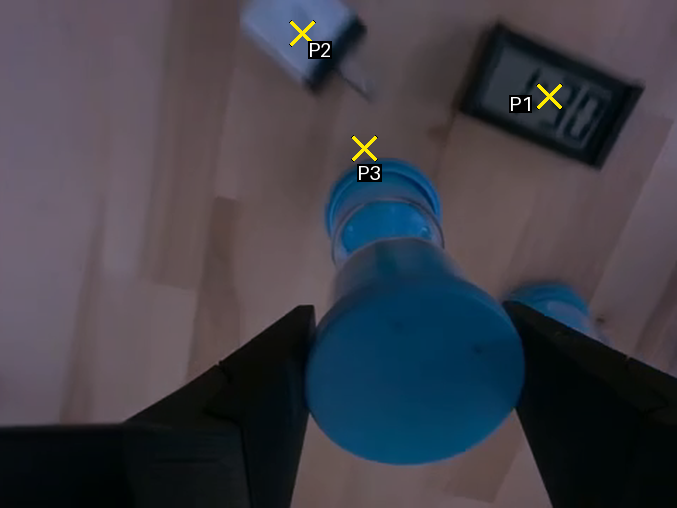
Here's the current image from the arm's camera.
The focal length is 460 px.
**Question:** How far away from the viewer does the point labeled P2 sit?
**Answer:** 151 millimeters

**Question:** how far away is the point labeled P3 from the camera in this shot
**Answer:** 188 millimeters

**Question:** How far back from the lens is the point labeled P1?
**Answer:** 167 millimeters

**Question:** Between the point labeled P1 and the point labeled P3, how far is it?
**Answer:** 74 millimeters

